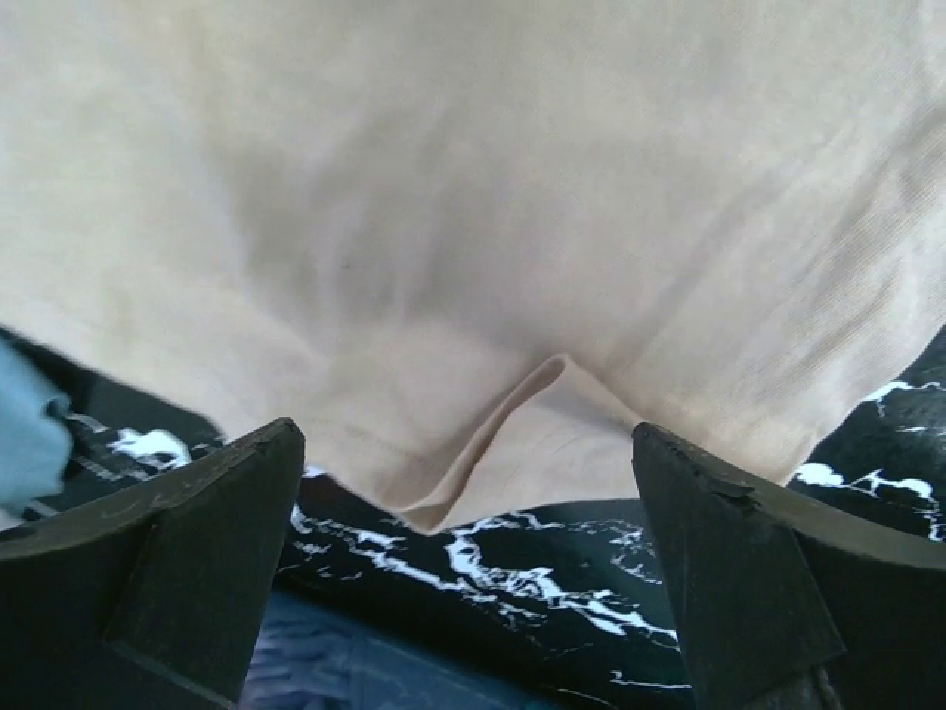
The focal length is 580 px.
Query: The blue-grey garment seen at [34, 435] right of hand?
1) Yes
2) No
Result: 2) No
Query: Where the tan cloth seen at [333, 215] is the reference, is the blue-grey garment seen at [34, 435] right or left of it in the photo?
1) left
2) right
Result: 1) left
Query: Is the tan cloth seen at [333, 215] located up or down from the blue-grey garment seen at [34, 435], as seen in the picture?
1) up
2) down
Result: 1) up
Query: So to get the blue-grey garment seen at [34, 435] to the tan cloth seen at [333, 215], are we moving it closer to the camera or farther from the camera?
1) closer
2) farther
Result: 1) closer
